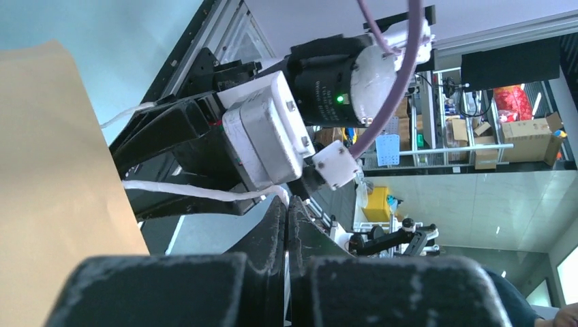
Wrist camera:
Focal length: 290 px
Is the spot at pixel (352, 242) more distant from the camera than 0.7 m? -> yes
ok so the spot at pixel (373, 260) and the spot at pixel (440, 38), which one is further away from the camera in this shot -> the spot at pixel (440, 38)
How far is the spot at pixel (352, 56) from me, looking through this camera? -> 0.195 m
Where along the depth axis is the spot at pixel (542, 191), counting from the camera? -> 3.619 m
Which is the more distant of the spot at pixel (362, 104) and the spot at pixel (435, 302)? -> the spot at pixel (362, 104)
